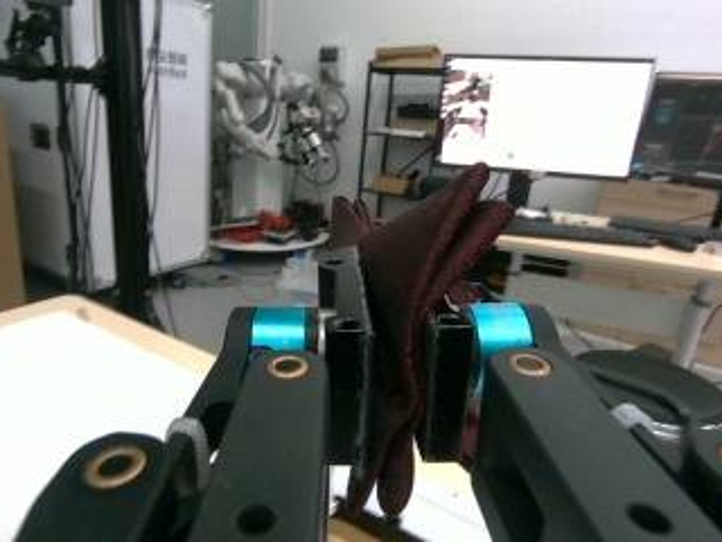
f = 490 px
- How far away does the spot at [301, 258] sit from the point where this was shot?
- Its depth is about 2.95 m.
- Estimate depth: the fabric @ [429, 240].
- Close to 0.09 m.
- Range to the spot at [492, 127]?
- The depth is 1.61 m.
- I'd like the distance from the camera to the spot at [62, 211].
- 2.03 m.
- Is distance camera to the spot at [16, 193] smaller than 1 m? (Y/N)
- N
